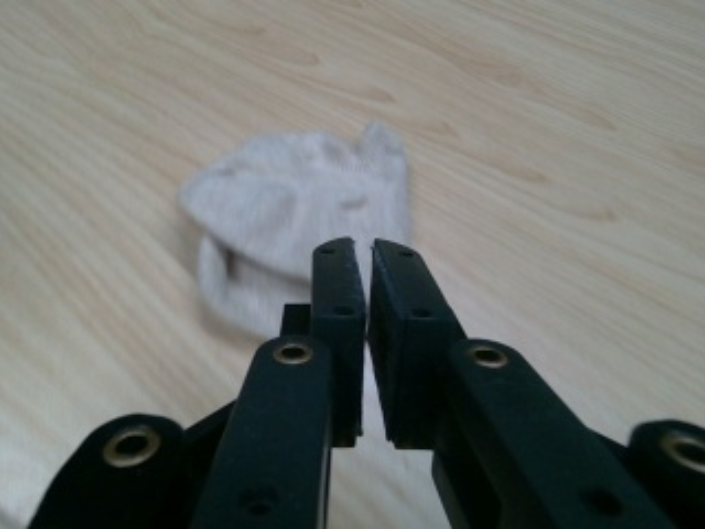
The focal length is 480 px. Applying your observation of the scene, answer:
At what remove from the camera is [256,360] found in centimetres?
6.9

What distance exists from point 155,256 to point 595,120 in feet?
0.734

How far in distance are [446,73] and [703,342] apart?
17.3cm

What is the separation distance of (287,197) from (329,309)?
0.108 metres

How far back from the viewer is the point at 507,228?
205 mm

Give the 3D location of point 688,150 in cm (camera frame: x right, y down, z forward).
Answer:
(16.4, -5.6, 24.4)

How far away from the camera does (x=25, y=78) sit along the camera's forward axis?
0.776 feet

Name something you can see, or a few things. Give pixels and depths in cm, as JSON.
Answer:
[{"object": "crumpled sock", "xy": [298, 217], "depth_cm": 17.5}]

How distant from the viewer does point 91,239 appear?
0.185 metres

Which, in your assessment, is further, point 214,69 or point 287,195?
point 214,69

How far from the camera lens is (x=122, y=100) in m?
0.232

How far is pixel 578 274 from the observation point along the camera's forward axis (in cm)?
19.5

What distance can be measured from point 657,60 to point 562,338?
20.7 cm

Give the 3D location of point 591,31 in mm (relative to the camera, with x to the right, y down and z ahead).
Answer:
(145, -141, 298)

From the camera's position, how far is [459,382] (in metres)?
0.069

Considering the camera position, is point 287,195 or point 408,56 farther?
point 408,56

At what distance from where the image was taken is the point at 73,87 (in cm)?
23.5

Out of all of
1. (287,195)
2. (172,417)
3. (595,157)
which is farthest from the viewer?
(595,157)
